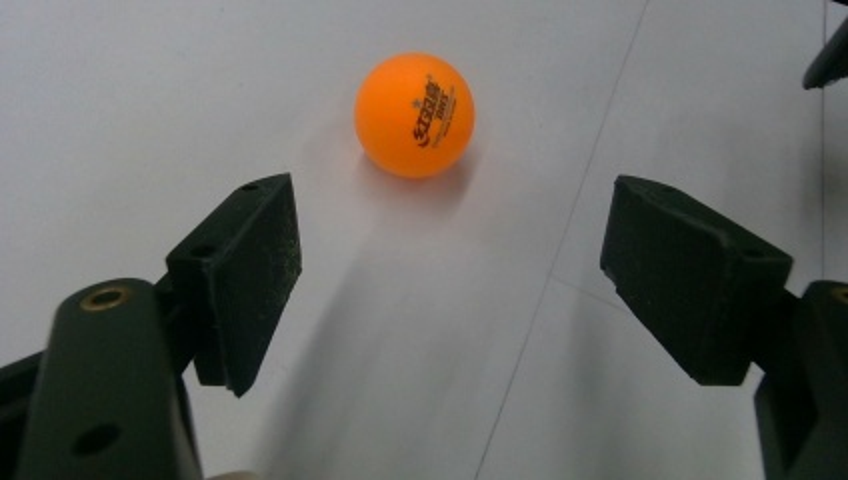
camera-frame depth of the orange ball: 0.126 m
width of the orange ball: 0.037 m
